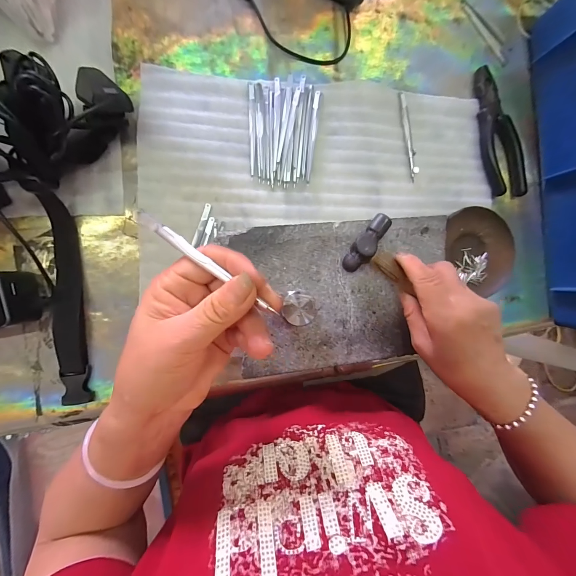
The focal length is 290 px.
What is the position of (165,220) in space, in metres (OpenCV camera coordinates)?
(-0.138, -0.076, 0.326)

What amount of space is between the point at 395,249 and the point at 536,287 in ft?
0.852

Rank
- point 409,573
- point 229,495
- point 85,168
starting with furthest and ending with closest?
1. point 85,168
2. point 229,495
3. point 409,573

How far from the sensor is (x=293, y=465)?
0.236 meters

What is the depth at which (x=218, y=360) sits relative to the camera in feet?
0.681

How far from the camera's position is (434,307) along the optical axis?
0.808 ft

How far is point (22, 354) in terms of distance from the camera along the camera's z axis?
1.019ft

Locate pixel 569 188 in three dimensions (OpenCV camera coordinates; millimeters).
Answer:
(344, -122, 354)

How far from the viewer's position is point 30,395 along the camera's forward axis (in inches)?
12.29

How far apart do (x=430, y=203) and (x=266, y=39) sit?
27.7cm

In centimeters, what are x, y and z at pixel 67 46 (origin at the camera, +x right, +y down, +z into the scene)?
(-22.7, -24.8, 29.8)

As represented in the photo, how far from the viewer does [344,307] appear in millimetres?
305

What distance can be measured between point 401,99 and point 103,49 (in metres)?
0.340

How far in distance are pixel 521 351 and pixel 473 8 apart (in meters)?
0.880

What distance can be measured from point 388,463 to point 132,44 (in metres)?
0.481

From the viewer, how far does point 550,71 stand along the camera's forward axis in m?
0.357

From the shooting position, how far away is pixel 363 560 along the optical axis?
181mm

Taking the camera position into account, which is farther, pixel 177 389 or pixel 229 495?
pixel 229 495

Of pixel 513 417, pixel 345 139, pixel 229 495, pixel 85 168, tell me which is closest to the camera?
pixel 229 495

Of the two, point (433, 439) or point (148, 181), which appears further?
point (433, 439)

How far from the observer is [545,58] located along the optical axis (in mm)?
359

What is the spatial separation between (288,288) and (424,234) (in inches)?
6.30

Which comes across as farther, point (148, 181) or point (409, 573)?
point (148, 181)
